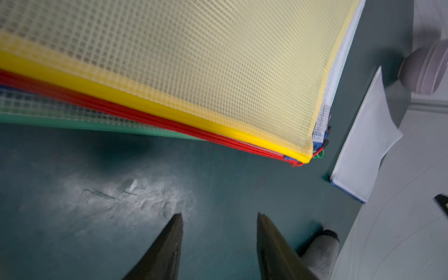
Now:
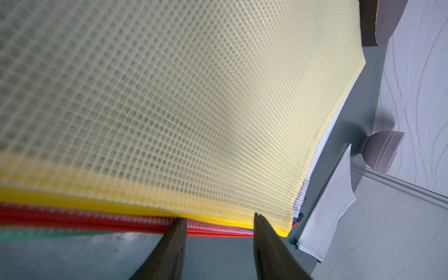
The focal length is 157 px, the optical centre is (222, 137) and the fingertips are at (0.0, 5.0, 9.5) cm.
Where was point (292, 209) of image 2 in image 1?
[311, 137]
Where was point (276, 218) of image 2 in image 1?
[292, 144]
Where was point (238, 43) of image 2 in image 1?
out of view
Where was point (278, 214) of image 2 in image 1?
[294, 141]
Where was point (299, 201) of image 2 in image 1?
[322, 127]
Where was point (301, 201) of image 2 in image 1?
[324, 127]
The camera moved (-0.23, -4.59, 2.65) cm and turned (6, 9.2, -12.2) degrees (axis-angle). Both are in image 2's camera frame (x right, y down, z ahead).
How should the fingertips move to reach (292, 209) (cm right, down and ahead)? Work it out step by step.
Match in image 1: (311, 137)
Lens distortion: small, but non-square pixels can throw off triangulation
Depth by eye ~ 19.3 cm
Right of the camera ~ 8.5 cm
Down from the camera ~ 8.3 cm
Offset = (right, down, depth) - fingertips = (8.5, 8.3, 19.3) - (0.0, 5.0, 9.5) = (8.5, 3.3, 9.8) cm
Would closing now pinch that exact spot? no
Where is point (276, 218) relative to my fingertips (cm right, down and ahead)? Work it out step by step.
Match in image 1: (292, 144)
Lens distortion: small
Without the rotation = (292, 144) rotated by (-6, -9.2, 12.2) degrees = (260, 171)
Parallax in y = 171 - 218 = -47 px
Pixels from centre = 171 - 137 = 34 px
Depth = (focal length * move down - pixels from centre * move ahead) / parallax = (157 * (-4.59) - 34 * 2.65) / (-47) = (-720.63 - 90.1) / (-47) = -810.73 / (-47) = 17.2 cm
Right of the camera ~ 5.9 cm
Down from the camera ~ 8.4 cm
Offset = (right, down, depth) - fingertips = (5.9, 8.4, 17.2) - (0.0, 5.0, 9.5) = (5.9, 3.4, 7.7) cm
Would closing now pinch that exact spot? no
